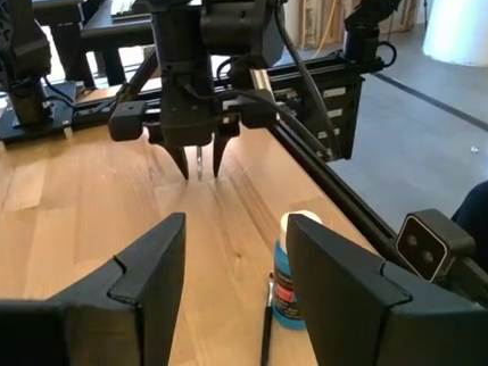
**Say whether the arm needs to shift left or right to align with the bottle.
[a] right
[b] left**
[a] right

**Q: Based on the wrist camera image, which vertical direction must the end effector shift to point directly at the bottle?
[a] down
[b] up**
[a] down

